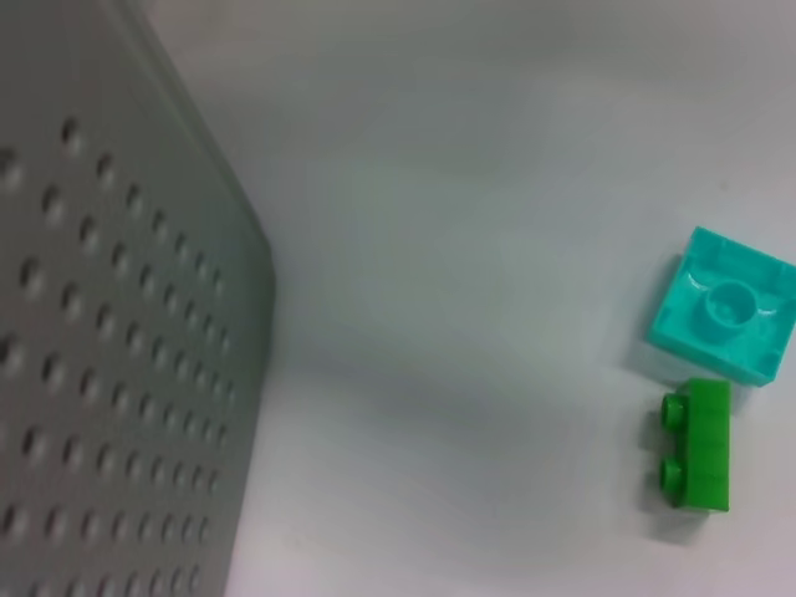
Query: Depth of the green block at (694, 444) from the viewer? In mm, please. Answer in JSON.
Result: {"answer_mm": 184}
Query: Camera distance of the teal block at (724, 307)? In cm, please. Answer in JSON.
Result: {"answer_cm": 19.9}
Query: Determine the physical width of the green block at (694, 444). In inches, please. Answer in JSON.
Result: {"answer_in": 0.6}
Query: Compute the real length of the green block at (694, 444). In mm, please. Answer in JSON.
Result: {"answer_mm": 32}
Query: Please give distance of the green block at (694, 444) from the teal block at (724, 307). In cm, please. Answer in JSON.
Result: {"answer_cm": 3.9}
